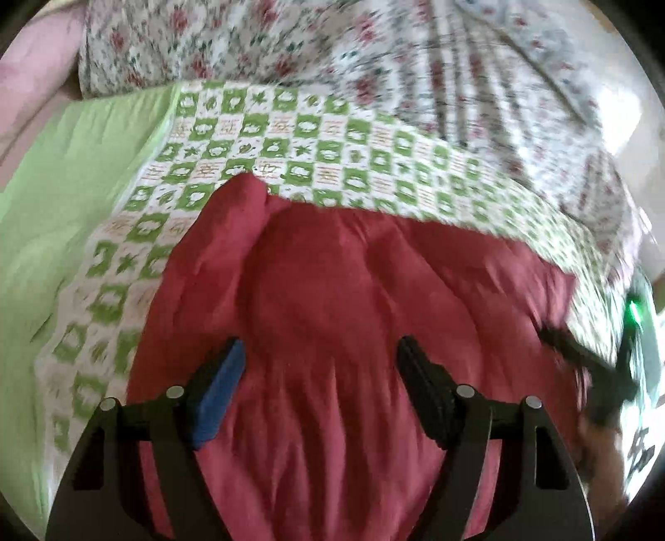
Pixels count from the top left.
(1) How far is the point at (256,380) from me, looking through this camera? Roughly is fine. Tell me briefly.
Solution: Roughly 0.11 metres.
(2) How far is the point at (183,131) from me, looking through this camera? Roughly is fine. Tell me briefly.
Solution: Roughly 0.31 metres.
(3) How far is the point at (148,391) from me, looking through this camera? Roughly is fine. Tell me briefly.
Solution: Roughly 0.09 metres.
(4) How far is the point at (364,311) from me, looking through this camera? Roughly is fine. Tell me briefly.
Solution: Roughly 0.14 metres.
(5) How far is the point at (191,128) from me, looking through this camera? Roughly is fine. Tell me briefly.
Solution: Roughly 0.32 metres.
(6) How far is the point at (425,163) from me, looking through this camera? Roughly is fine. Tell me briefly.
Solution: Roughly 0.38 metres.
